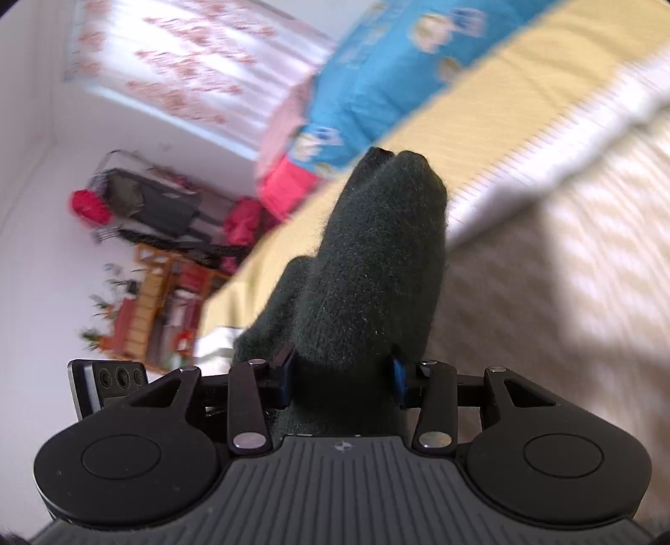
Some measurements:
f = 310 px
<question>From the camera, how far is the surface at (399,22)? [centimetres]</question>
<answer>about 73.2 cm</answer>
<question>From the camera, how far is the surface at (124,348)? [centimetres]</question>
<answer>about 149.2 cm</answer>
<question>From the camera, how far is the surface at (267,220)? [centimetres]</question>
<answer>about 220.9 cm</answer>
